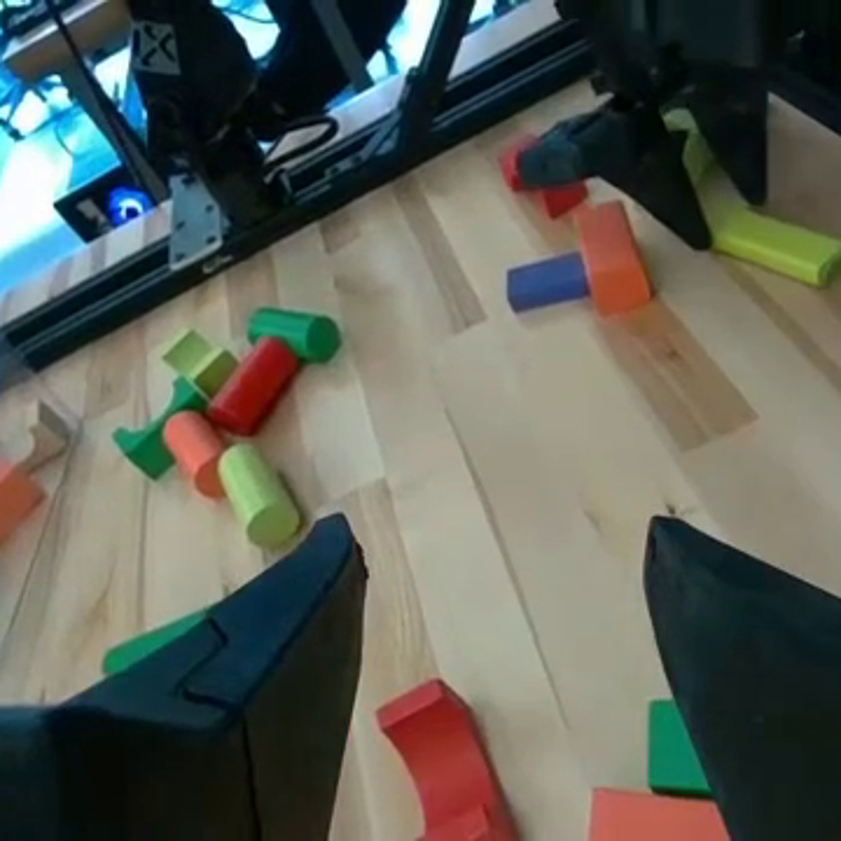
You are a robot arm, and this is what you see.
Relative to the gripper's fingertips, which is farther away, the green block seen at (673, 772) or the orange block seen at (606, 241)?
The orange block
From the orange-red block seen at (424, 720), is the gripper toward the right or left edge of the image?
Right
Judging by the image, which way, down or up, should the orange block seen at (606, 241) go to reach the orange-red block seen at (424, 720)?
Down
